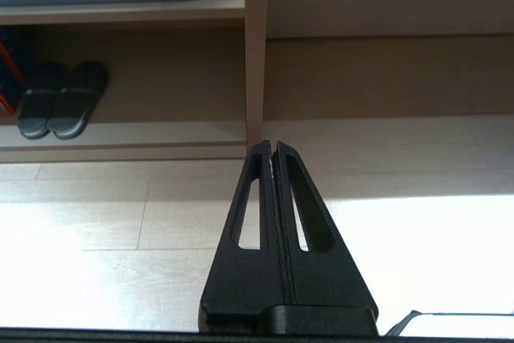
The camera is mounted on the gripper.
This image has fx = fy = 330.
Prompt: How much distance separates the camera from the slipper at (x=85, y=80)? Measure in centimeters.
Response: The depth is 91.9 cm.

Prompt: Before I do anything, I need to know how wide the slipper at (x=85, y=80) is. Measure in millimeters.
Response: About 104 mm across.

